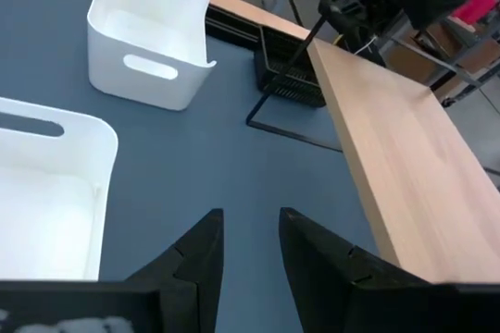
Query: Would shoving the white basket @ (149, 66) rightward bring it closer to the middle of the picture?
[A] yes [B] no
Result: A
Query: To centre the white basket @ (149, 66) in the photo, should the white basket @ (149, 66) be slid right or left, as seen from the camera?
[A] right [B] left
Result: A
